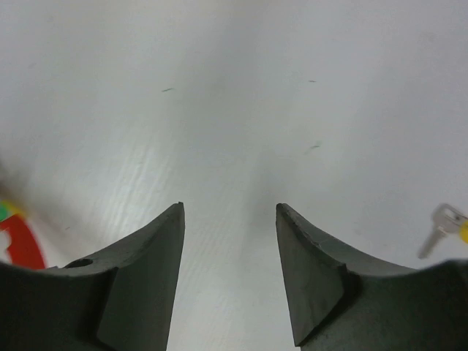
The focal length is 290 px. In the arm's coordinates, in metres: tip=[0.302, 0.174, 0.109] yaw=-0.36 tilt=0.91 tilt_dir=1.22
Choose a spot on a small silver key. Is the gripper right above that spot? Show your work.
Small silver key: at (447, 219)
Spot straight below the gripper: (232, 198)
Error right in the image ≈ 0.190 m
Error up in the image ≈ -0.018 m
Image right, in the arm's axes = (cos(yaw), sin(yaw)) = (cos(-0.36), sin(-0.36)) = (0.936, -0.352)
Image up, in the arm's axes = (-sin(yaw), cos(yaw)) = (0.352, 0.936)
Move = error right × image right + error up × image up = 0.190 × (0.936, -0.352) + (-0.018) × (0.352, 0.936) = (0.172, -0.084) m
New position = tip + move = (0.302, 0.174) + (0.172, -0.084) = (0.474, 0.090) m
Length of the move = √(0.172² + (-0.084)²) = 0.191 m
Lined up (within 0.02 m)? 0.191 ≥ 0.02, so no
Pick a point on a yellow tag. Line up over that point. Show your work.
Yellow tag: at (463, 229)
Spot straight below the gripper: (232, 198)
Error right in the image ≈ 0.204 m
Error up in the image ≈ -0.028 m
Image right, in the arm's axes = (cos(yaw), sin(yaw)) = (cos(-0.36), sin(-0.36)) = (0.936, -0.352)
Image up, in the arm's axes = (-sin(yaw), cos(yaw)) = (0.352, 0.936)
Move = error right × image right + error up × image up = 0.204 × (0.936, -0.352) + (-0.028) × (0.352, 0.936) = (0.181, -0.098) m
New position = tip + move = (0.302, 0.174) + (0.181, -0.098) = (0.483, 0.076) m
Length of the move = √(0.181² + (-0.098)²) = 0.206 m
Lined up before moving (within 0.02 m)? 0.206 ≥ 0.02, so no
